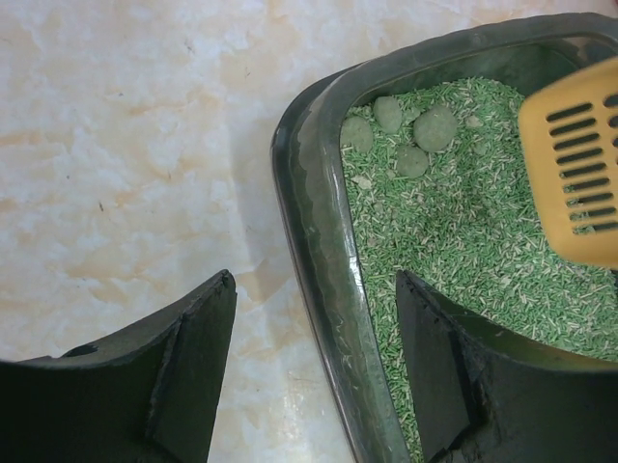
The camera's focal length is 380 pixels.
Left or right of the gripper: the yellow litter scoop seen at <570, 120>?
right
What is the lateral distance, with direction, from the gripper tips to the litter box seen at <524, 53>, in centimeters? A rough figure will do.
right by 16 cm
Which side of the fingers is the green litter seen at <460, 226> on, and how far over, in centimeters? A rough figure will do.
right by 11 cm
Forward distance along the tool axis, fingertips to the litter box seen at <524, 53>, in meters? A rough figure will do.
0.20 m
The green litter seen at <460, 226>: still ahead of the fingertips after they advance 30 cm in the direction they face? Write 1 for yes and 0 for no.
0
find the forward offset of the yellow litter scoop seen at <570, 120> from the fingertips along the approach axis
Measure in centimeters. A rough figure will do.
10 cm
